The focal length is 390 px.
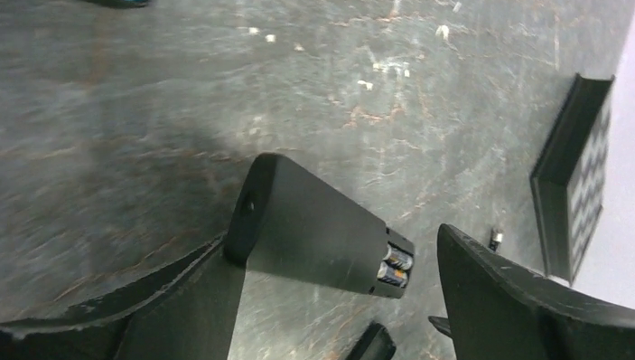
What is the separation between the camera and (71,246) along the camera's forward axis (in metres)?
0.12

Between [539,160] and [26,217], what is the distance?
1.470 ft

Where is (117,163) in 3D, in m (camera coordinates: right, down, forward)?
(-0.058, -0.005, 0.118)

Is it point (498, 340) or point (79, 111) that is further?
point (79, 111)

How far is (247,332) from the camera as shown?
171 mm

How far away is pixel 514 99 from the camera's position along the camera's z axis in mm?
322

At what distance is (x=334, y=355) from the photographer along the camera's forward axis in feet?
0.73

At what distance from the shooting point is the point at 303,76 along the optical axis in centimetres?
15.7

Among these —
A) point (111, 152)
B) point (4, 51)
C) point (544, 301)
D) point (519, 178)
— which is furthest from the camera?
point (519, 178)

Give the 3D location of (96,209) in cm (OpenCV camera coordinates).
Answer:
(-6.4, 0.9, 11.7)

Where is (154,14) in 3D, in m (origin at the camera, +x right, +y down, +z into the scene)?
(-0.046, -0.047, 0.115)

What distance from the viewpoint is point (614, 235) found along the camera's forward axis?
63.8 cm

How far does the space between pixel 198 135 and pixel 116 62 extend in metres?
0.03

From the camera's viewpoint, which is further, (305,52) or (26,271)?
(305,52)

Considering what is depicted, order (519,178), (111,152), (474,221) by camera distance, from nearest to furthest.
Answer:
(111,152)
(474,221)
(519,178)

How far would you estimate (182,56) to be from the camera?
4.84 inches

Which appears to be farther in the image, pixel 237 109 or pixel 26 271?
pixel 237 109

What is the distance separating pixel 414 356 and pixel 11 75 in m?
0.30

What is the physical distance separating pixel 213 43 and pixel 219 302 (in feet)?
0.27

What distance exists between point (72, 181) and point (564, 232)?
527mm

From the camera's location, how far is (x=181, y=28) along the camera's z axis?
12.1 cm

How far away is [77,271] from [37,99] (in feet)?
0.16

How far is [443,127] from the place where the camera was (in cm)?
24.7
